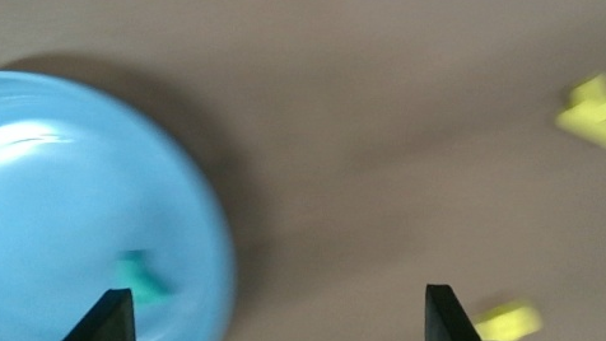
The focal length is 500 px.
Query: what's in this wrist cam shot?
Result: A blurry view of a blue plate with a small teal object on it, two yellow objects off to the right on a brownish surface, and dark gripper fingertips at the bottom edge.
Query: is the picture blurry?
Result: Yes, quite blurry.
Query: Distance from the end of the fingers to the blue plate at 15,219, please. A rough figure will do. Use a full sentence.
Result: The gap from the gripper tips to the blue plate at 15,219 is around 180 mm.
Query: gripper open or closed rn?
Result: It's open, with the two fingers spread well apart.
